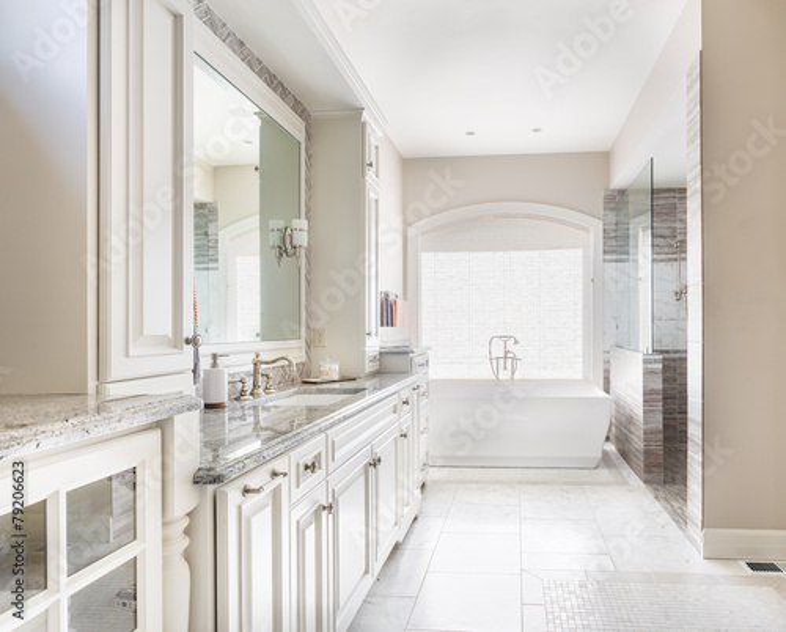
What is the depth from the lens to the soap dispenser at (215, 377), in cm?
232.4
